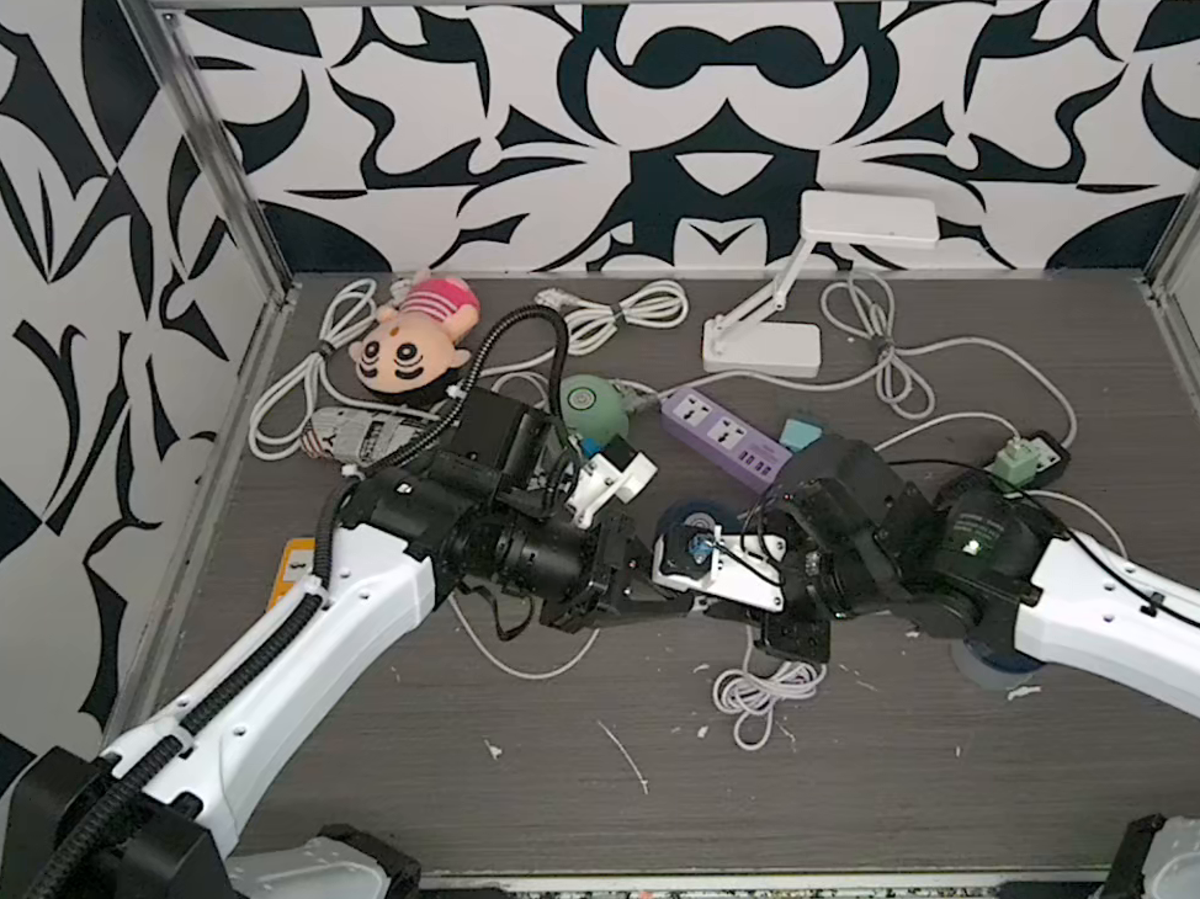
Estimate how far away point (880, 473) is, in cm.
57.0
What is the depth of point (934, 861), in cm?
79.5
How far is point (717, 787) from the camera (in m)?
0.833
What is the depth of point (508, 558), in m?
0.646
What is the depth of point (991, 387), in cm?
110.7
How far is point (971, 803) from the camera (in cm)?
83.0
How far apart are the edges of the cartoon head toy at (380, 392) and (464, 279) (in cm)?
17.5
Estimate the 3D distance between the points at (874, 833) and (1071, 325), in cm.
70.2
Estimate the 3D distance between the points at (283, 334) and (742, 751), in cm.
77.6
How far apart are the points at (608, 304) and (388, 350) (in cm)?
27.1
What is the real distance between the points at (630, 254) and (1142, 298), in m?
0.675
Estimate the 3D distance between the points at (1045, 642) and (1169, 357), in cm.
80.1
